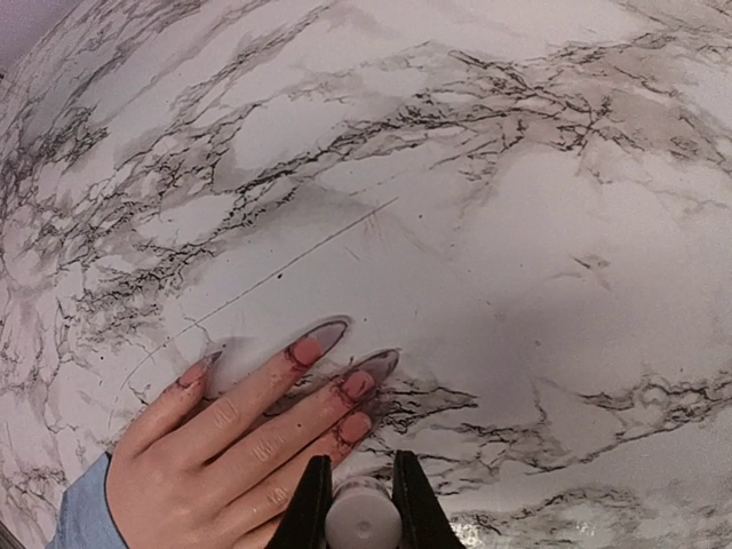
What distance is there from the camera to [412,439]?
140mm

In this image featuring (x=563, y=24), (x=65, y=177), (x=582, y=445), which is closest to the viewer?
(x=582, y=445)

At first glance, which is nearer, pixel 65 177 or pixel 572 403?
pixel 572 403

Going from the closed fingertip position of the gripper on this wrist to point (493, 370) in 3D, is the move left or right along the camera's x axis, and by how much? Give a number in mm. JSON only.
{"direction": "right", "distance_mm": 49}

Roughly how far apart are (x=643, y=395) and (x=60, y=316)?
34.6 centimetres

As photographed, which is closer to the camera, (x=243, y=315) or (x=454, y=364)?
(x=454, y=364)

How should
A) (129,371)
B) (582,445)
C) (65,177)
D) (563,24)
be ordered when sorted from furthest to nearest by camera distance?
(65,177) > (129,371) > (563,24) > (582,445)

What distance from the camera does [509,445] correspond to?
0.418 ft

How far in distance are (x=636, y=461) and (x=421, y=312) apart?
0.104 meters

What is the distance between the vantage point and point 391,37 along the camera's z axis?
0.180 m

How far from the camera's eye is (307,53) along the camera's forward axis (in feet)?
0.646

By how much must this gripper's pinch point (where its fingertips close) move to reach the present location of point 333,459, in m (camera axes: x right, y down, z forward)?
(-0.010, 0.019, 0.044)

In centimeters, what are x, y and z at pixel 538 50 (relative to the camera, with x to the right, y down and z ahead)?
(8.5, -10.3, 15.2)

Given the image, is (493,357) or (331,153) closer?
(493,357)

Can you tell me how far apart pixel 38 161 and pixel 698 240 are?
0.511 meters

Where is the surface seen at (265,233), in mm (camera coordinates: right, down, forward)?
(-42, -17, 180)

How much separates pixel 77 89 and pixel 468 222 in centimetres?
40.0

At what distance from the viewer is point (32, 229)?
27.8 centimetres

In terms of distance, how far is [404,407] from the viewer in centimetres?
14.4

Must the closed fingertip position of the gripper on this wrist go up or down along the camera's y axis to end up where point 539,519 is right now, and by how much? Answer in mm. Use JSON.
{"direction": "down", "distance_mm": 41}

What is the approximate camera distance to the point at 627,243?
0.126 meters

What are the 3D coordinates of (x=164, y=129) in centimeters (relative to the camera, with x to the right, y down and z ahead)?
(-12.6, -9.2, 22.6)

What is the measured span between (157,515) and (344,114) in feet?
0.663

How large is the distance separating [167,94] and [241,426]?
22.3 cm

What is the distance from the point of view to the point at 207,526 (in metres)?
0.129

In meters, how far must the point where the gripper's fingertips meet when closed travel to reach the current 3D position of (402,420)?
0.052

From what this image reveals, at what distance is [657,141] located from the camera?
127 mm
